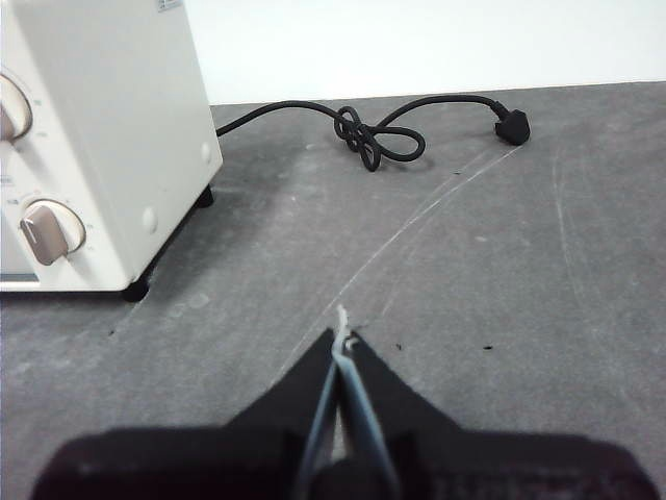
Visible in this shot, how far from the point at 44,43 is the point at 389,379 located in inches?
9.75

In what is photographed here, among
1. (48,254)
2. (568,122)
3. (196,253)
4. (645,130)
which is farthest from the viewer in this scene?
(568,122)

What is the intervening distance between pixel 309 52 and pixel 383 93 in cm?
12.5

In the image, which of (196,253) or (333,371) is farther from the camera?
(196,253)

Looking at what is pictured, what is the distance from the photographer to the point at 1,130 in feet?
0.796

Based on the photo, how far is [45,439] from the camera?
0.829 feet

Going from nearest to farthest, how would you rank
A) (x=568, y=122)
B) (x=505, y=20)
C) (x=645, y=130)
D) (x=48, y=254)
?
1. (x=48, y=254)
2. (x=645, y=130)
3. (x=568, y=122)
4. (x=505, y=20)

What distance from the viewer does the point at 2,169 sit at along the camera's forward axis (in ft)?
0.862

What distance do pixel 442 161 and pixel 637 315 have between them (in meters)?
0.265

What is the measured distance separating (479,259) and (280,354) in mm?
165

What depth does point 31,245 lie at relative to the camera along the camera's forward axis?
272mm

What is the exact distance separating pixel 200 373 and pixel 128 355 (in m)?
0.054

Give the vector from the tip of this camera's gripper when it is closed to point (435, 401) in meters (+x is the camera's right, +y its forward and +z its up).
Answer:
(0.051, 0.118, -0.056)

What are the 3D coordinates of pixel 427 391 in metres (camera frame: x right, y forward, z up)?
(0.047, 0.258, -0.078)

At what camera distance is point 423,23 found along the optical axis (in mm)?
652

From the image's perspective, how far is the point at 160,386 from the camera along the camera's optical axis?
0.277 meters

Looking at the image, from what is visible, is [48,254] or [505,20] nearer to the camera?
[48,254]

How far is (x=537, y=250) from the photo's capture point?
357mm

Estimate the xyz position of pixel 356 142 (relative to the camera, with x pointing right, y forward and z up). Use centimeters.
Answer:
(1.7, 52.7, 11.9)

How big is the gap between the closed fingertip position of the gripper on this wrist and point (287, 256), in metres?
0.251

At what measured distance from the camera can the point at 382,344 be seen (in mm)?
290

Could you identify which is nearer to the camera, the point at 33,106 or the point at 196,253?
the point at 33,106

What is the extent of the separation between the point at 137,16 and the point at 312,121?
34.8 centimetres

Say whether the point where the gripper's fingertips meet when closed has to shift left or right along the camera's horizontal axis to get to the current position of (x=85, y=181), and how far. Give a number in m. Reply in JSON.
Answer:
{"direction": "left", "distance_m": 0.145}

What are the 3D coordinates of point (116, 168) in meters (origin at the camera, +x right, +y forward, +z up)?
(-0.140, 0.294, 0.050)

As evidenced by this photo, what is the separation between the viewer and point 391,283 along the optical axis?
33.9 cm

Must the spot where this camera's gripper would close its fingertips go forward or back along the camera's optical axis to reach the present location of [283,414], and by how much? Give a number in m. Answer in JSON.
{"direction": "back", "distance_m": 0.051}
